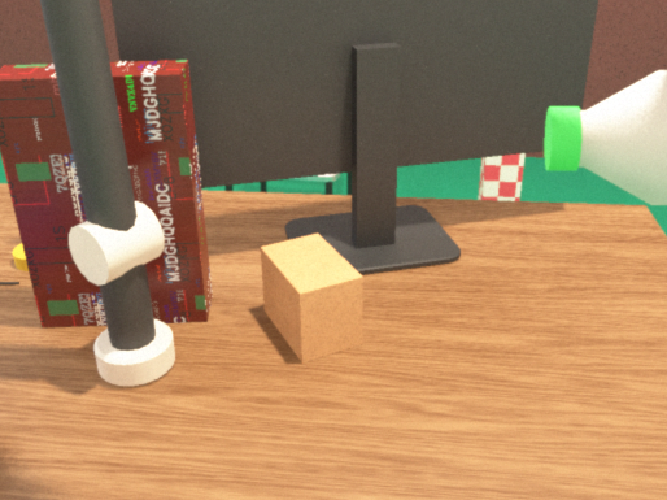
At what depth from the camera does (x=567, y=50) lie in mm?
919

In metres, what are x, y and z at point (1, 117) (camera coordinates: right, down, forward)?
(-0.334, -0.133, 0.691)

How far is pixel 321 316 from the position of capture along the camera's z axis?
2.417ft

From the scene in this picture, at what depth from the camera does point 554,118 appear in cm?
32.0

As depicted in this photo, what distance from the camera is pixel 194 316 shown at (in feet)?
2.682

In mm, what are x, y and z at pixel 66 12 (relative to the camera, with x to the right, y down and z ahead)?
(-219, -195, 560)

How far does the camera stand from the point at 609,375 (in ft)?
2.402

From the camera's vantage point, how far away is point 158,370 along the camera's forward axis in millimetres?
726

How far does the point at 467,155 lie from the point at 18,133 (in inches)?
22.30

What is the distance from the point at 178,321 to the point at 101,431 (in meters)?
0.182

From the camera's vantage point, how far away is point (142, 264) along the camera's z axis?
27.12 inches

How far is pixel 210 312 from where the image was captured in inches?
33.09

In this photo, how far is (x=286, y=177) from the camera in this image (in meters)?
0.907

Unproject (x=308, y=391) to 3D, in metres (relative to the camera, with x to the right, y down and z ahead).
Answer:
(-0.026, 0.143, 0.714)
